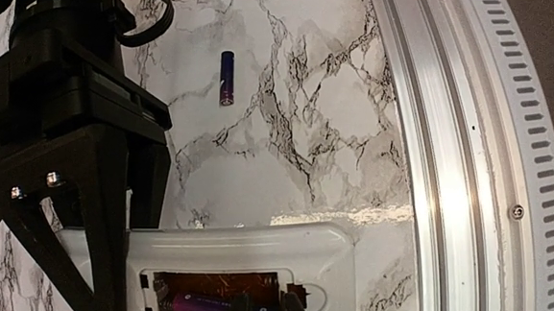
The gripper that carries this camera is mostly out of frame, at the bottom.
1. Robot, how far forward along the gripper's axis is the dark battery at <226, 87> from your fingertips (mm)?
170
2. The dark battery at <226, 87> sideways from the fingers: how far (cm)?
3.0 left
